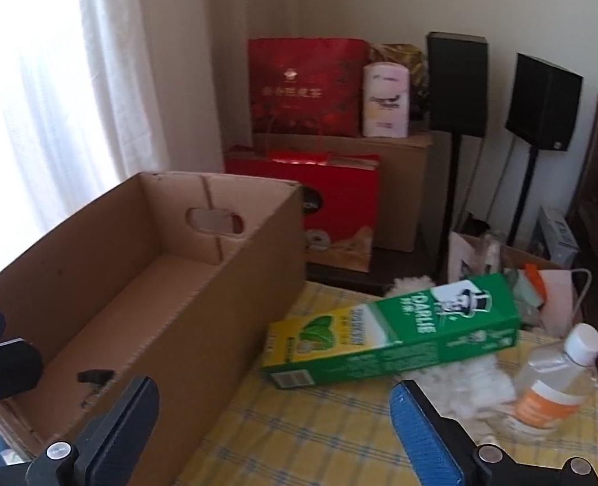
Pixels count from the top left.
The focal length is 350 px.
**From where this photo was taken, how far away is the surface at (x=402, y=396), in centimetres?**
10.1 cm

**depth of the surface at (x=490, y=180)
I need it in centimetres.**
93.8 cm

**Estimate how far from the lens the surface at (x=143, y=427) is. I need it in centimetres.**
8.6 cm

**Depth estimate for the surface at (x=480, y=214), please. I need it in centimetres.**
100.4 cm

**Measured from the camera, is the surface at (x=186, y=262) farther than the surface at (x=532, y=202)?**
No

